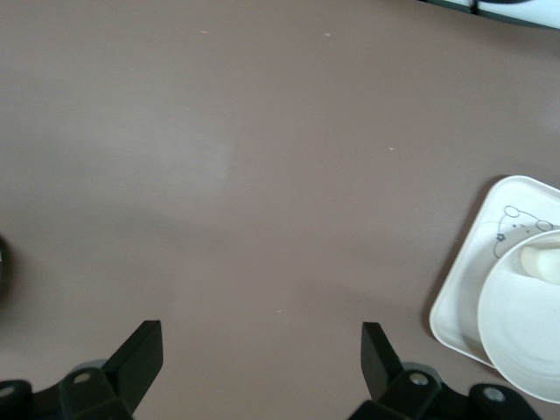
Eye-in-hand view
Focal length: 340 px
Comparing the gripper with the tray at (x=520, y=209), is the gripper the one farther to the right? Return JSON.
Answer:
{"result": false}
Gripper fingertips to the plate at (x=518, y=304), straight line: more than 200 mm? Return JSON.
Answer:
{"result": true}
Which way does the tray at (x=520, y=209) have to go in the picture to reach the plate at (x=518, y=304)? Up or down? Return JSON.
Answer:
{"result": "down"}
